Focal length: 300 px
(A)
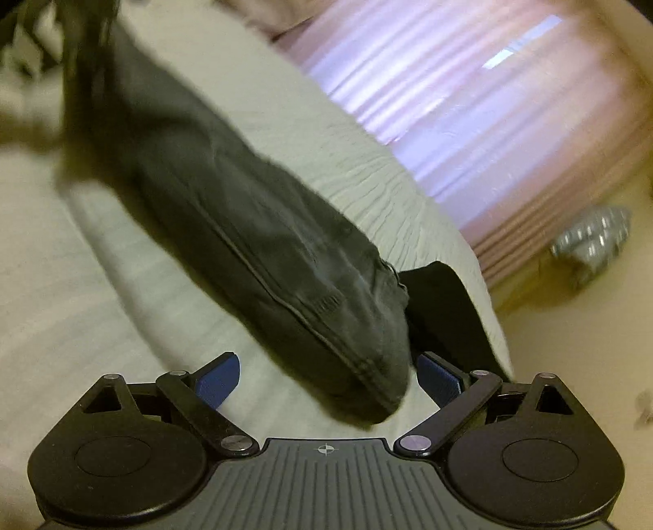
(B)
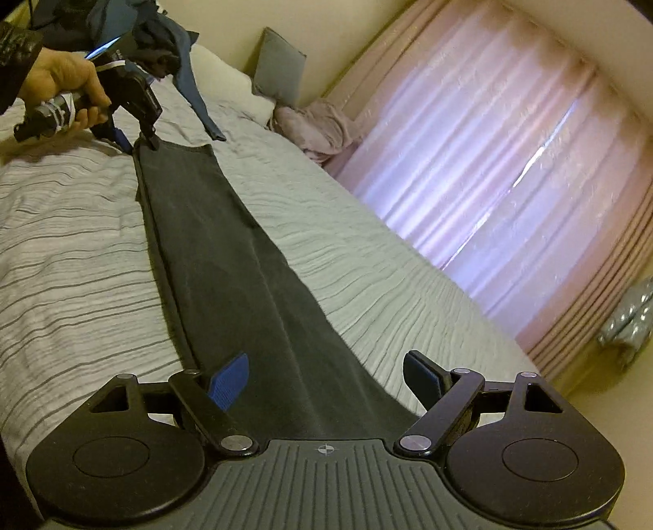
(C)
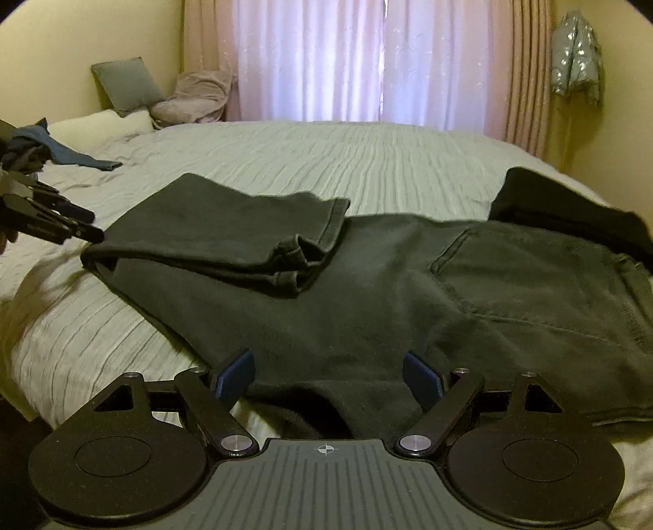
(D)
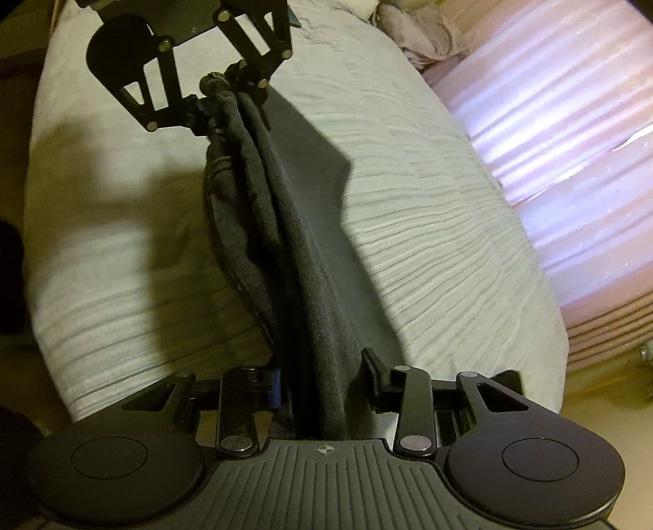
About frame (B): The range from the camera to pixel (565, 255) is 149 cm.
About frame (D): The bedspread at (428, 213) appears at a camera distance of 68 cm.
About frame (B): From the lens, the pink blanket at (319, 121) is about 179 cm away.
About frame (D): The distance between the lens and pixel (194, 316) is 28 cm.
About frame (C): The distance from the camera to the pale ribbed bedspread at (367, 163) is 71 cm.
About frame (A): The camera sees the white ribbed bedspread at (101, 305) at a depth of 13 cm.
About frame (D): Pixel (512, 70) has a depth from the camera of 123 cm.
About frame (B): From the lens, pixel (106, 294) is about 18 cm away.
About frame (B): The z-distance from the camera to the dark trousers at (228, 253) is 33 cm.
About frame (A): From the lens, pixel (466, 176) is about 160 cm away.
